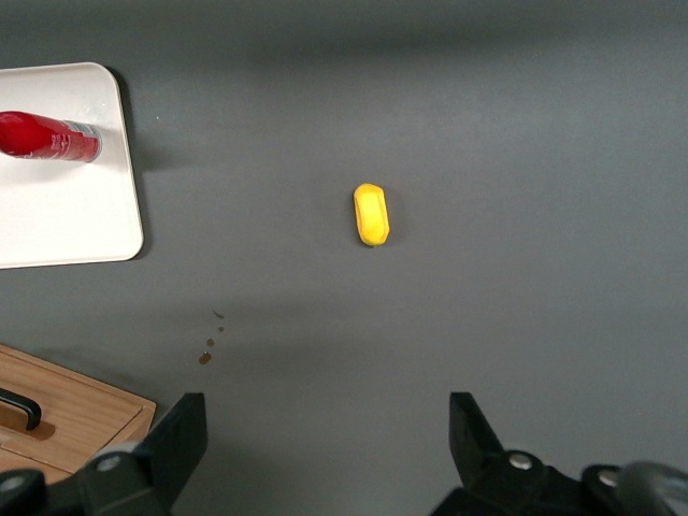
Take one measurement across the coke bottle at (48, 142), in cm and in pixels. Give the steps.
True size ≈ 4.8 cm
Edges: (47, 158), (52, 118)
Size in pixels = √((52 - 47)² + (158 - 118)²) = 40 px
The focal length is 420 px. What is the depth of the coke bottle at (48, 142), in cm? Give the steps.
Distance from the camera = focal length · true size / size in pixels = 420 · 4.8 / 40 = 50.4 cm
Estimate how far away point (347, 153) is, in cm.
55.6
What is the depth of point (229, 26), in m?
0.53
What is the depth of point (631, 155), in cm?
54.5
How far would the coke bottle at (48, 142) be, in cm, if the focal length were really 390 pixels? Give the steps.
Distance from the camera = focal length · true size / size in pixels = 390 · 4.8 / 40 = 46.8 cm
